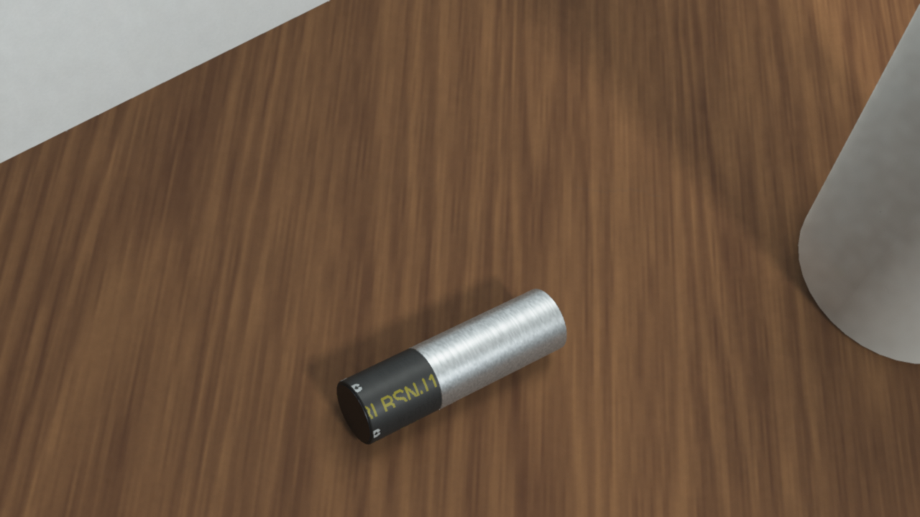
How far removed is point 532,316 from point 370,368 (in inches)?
1.45

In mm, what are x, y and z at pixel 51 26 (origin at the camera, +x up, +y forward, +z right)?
(47, 285, -83)

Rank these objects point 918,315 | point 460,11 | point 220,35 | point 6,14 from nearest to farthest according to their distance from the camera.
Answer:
point 6,14 → point 918,315 → point 220,35 → point 460,11

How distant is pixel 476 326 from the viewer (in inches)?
11.62

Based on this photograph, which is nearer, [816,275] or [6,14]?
[6,14]

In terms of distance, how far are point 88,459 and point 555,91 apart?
5.81 inches

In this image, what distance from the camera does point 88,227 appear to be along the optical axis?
30.5 cm

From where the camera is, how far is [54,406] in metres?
0.28

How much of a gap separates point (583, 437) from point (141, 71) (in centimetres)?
12.9

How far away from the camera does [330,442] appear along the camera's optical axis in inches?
11.39

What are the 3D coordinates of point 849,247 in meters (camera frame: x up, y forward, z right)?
(0.002, 0.312, 0.087)

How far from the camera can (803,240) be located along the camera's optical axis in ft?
1.10

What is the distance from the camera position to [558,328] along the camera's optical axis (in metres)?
0.30

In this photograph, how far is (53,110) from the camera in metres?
0.31

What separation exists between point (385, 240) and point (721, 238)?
0.270 feet

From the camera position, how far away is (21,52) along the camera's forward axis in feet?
0.94

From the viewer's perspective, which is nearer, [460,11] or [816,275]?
[816,275]
